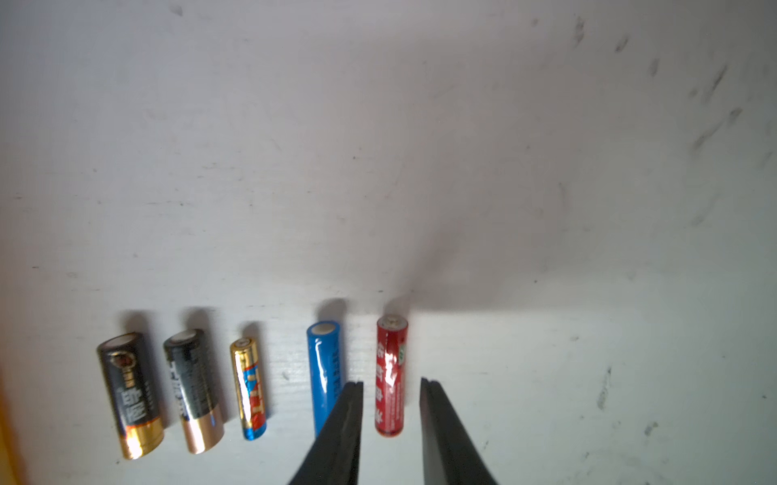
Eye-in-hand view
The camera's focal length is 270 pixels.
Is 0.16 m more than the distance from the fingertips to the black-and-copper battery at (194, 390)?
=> yes
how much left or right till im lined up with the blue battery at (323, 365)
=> 0.026 m left
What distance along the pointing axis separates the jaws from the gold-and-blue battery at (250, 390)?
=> 0.014 m
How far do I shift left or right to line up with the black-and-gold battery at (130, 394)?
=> 0.106 m left
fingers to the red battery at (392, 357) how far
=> 0.016 m
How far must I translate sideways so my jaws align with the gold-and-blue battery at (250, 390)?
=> 0.059 m left
